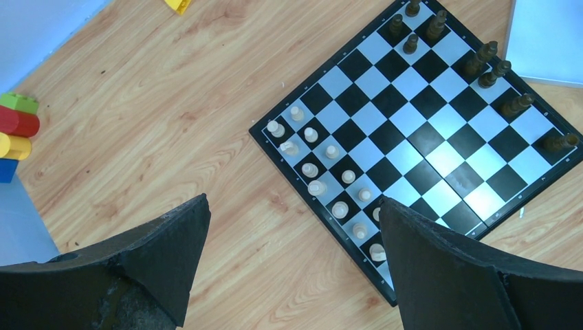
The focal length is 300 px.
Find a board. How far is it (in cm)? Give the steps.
Position in the image: (438, 154)
Endpoints: (343, 46), (492, 229)
Size in the image = √((492 − 343)² + (229 − 46)²) = 236 px
Actual size ≈ 28.0 cm
Depth = focal length × actual size / size in the image = 300 × 28.0 / 236 = 35.6 cm
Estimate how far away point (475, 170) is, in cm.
33.9
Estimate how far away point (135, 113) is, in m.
0.45
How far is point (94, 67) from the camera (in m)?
0.47
